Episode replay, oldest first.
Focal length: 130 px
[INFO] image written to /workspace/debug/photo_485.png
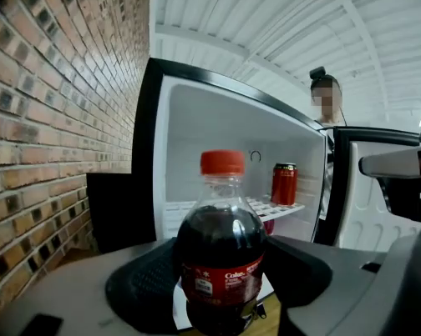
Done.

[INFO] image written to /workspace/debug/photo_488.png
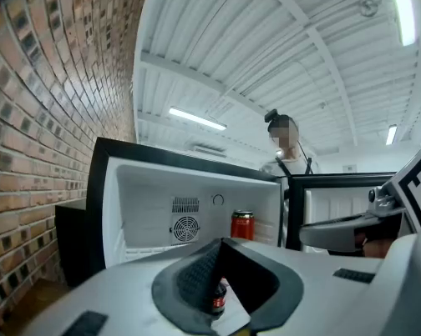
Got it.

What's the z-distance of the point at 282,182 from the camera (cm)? About 31.4 centimeters.
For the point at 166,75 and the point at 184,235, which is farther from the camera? The point at 166,75.
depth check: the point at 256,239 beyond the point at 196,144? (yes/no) No.
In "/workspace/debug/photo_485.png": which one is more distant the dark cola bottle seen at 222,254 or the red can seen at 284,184 The red can.
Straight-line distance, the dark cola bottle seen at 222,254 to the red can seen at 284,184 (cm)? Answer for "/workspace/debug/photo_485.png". About 27.6 centimeters.
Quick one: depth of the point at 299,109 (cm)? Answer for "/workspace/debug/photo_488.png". About 190.8 centimeters.
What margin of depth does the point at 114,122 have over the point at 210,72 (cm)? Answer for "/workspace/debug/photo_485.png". About 61.5 centimeters.
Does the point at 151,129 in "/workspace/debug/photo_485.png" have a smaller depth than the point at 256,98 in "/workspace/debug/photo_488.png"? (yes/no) Yes.
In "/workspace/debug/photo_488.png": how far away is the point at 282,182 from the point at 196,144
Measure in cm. About 362.1 centimeters.
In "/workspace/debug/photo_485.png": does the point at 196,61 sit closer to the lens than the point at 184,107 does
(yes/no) No.
